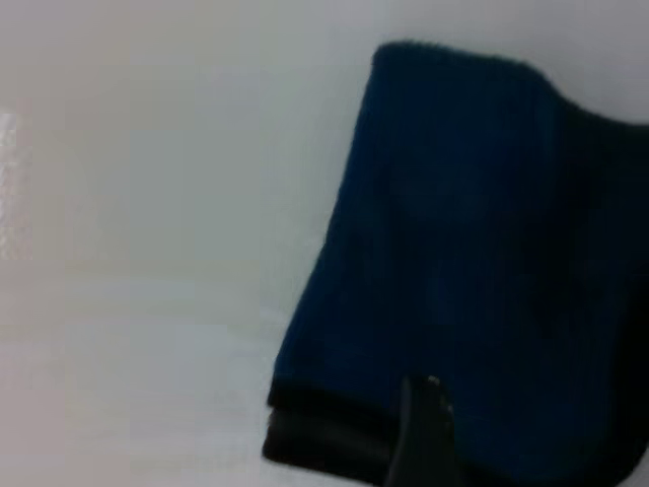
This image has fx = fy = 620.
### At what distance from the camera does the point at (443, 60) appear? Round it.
about 18 cm

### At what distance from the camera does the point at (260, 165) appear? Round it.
about 19 cm

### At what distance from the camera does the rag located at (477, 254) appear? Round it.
about 17 cm

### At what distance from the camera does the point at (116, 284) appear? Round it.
about 19 cm

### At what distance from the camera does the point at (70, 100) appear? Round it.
about 19 cm

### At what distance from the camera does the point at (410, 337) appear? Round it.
about 17 cm

